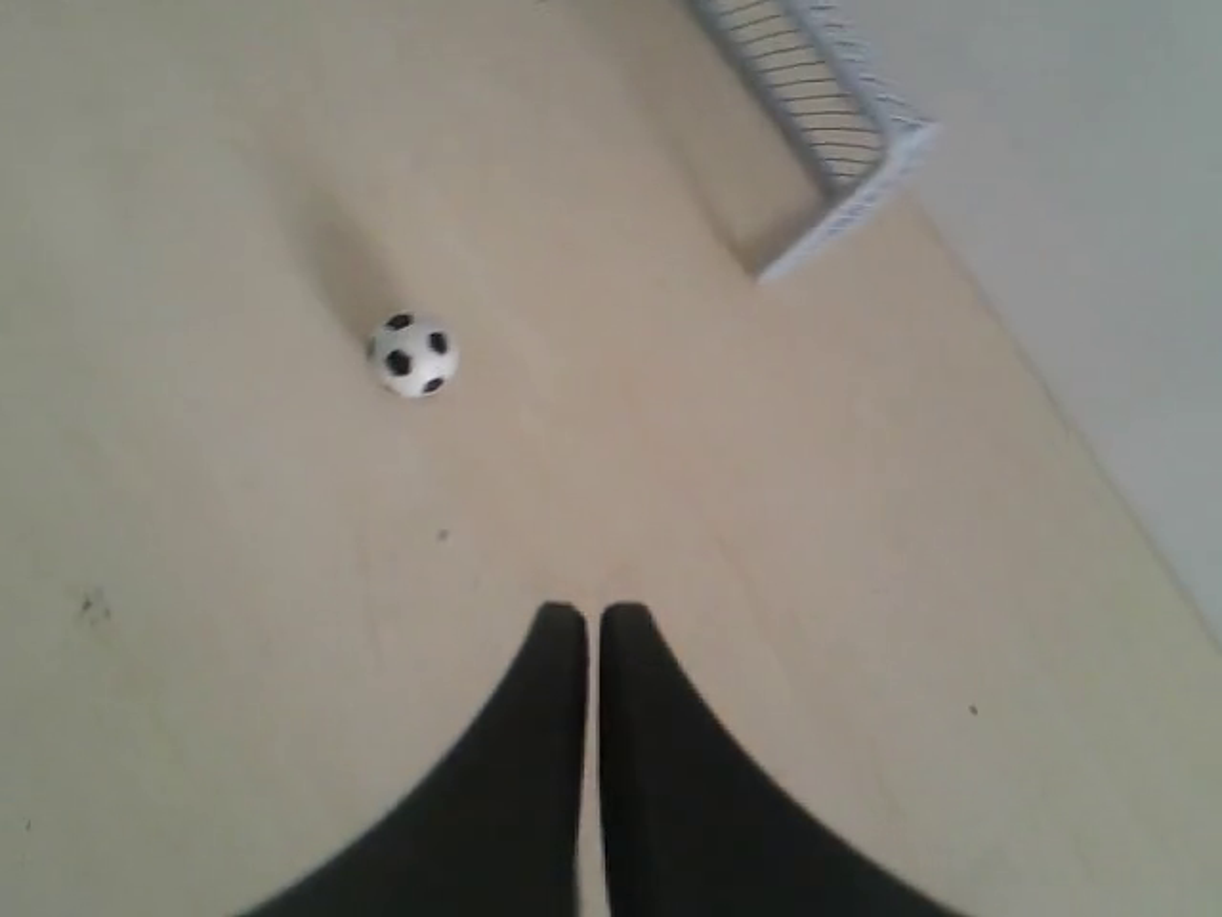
Give your best guess for how wide the ball is. Use centimeters. Reply in plain English.
Just about 3 cm.
Depth to the ball, please. Use centimeters. Reply in plain English.
37 cm from the camera.
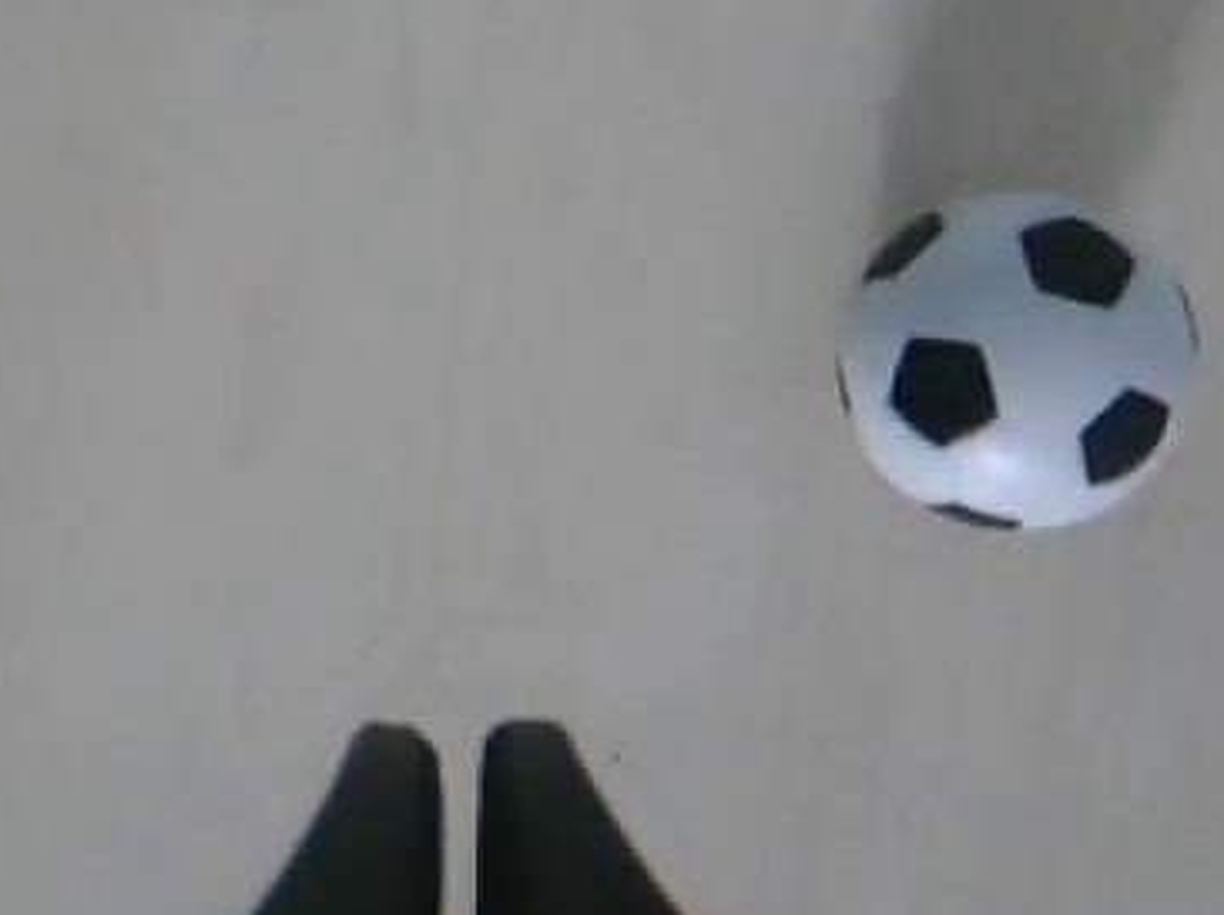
Depth to the ball, please. Use centimeters. Reply in plain English.
16 cm from the camera.
